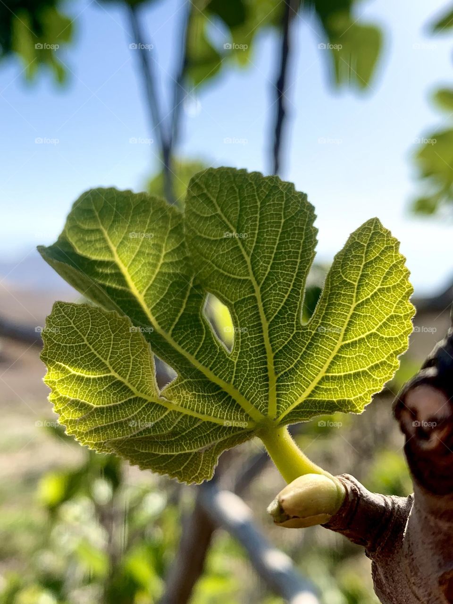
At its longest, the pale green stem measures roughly 1.4 cm.
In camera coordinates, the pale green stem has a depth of 10.3 cm.
